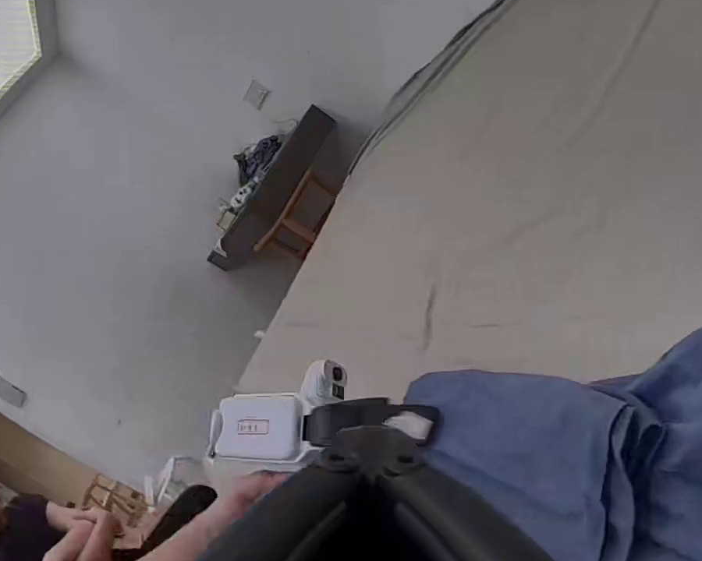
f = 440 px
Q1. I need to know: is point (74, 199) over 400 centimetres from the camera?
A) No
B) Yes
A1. A

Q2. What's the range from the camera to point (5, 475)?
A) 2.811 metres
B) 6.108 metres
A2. A

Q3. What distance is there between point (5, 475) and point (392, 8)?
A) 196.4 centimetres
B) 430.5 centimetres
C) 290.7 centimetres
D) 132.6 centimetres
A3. B

